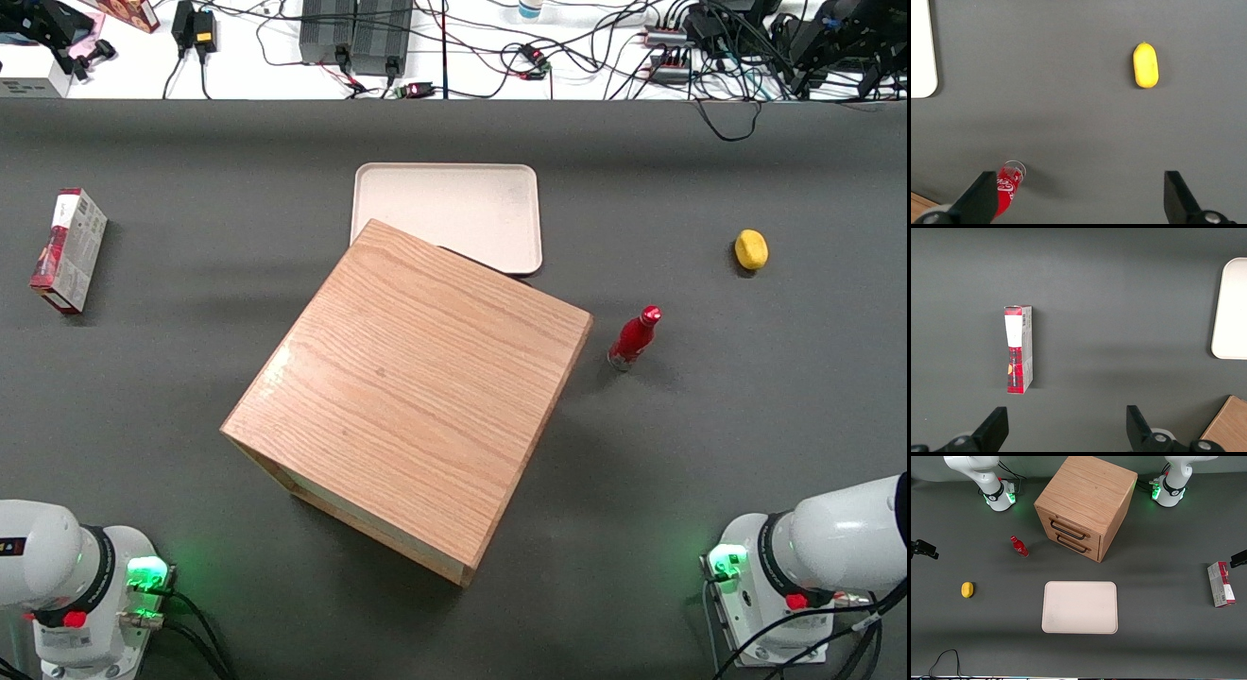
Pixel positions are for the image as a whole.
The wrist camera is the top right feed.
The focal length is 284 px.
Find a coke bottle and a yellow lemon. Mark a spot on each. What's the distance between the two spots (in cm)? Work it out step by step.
Coke bottle: pixel (1009, 188), depth: about 52.6 cm
Yellow lemon: pixel (1145, 66), depth: about 52.7 cm
Gap in the image plane: about 34.0 cm
Depth gap = 52.7 - 52.6 = 0.1 cm
Straight-line distance = sqrt(gap in the image plane^2 + depth gap^2) = sqrt(34.0^2 + 0.1^2) = 34.0 cm
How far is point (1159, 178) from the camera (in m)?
0.615
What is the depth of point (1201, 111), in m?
0.592
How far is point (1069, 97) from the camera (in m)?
0.587
